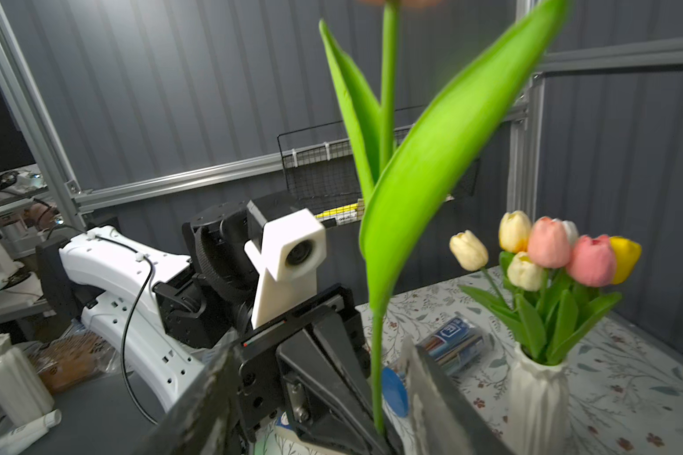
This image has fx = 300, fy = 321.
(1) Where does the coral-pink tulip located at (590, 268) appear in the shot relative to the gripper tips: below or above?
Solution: Above
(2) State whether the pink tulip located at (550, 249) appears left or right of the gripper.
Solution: Right
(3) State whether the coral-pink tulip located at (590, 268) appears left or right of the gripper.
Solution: Right
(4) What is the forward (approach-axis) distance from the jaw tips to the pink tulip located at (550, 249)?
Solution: 16.8 cm
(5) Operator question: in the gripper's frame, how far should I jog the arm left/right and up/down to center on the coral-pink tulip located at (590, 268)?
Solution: 24.5 cm right / 9.1 cm down
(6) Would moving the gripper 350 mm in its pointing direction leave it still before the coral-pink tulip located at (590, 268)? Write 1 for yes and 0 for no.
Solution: 0
